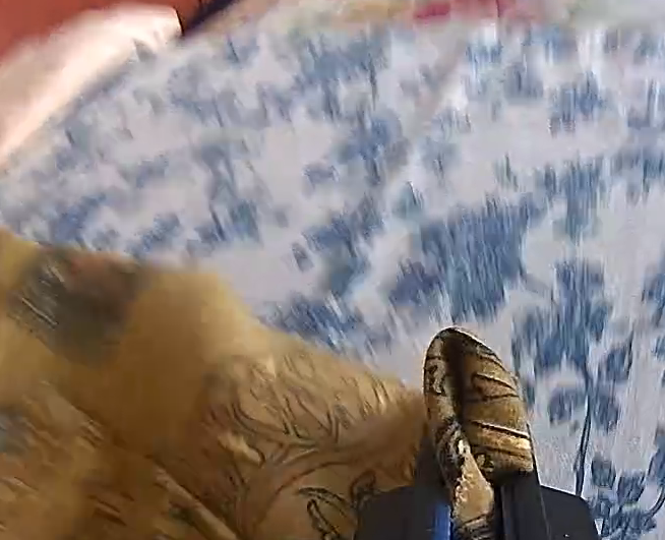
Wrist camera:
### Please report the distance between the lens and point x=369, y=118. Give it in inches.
About 11.9 in.

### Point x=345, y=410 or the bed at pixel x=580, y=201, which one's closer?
Point x=345, y=410.

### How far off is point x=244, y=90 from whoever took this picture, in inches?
About 14.5 in.

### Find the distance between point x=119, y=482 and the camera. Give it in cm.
About 16.7 cm.

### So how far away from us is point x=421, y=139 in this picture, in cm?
About 27.8 cm.

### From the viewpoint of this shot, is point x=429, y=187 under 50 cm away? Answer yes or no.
Yes.

